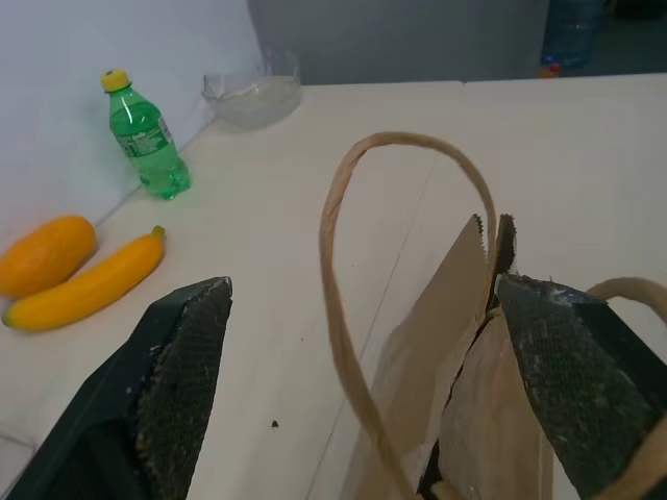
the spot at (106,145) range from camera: 54 centimeters.
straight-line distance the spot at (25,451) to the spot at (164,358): 35 centimeters.
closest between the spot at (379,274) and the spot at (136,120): The spot at (379,274).
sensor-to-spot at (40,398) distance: 35 centimeters.
